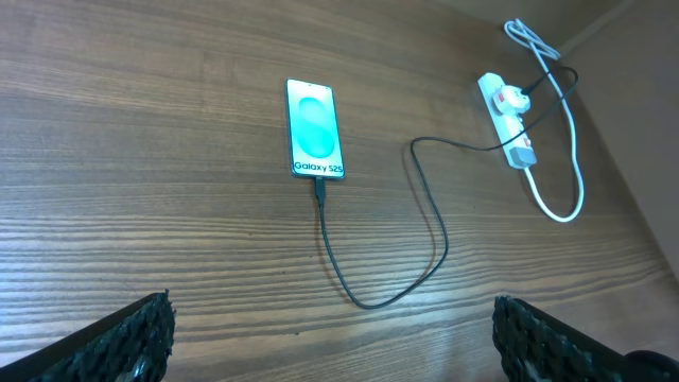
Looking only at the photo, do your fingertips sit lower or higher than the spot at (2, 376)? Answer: higher
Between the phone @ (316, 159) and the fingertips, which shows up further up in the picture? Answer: the phone @ (316, 159)
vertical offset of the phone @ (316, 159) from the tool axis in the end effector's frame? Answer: down 81 millimetres
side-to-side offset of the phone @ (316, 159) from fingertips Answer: left 29 millimetres
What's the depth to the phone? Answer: 429 millimetres
